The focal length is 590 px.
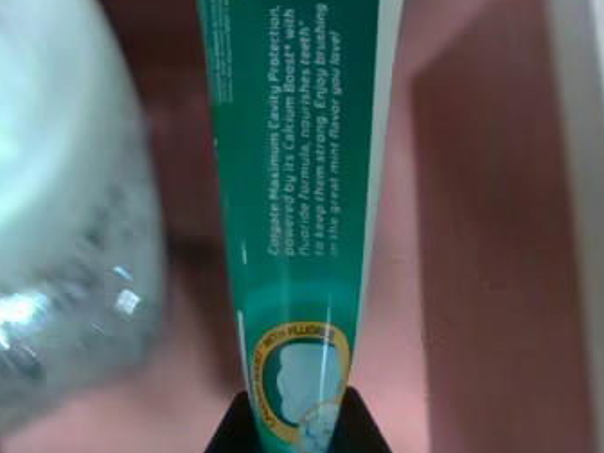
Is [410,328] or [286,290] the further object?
[410,328]

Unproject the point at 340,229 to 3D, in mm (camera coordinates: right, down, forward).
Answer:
(4, 0, 69)

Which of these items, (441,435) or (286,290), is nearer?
(286,290)

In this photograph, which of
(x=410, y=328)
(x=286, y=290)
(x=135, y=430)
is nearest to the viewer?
(x=286, y=290)

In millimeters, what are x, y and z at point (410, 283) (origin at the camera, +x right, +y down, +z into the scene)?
(35, 18, 189)

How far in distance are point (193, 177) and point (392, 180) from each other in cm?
6.5

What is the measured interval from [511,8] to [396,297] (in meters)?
0.092

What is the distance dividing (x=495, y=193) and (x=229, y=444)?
103 millimetres

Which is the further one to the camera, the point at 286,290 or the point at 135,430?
the point at 135,430

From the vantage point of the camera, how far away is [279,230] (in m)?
0.069

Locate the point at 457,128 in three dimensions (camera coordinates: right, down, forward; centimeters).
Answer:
(4.5, -2.9, 17.2)

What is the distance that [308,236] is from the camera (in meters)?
0.069

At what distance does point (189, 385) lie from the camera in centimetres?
17.0

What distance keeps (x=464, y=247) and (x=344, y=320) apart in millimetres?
106

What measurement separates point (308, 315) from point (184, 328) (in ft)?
0.359

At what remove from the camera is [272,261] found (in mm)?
70

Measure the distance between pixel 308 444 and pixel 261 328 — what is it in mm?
17

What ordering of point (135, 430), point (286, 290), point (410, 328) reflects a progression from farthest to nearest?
point (410, 328) > point (135, 430) > point (286, 290)

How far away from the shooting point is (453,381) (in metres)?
0.173

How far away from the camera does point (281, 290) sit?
70mm

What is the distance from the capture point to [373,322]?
0.185m

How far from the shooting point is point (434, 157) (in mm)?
188

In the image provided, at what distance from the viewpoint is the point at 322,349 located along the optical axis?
0.073 meters
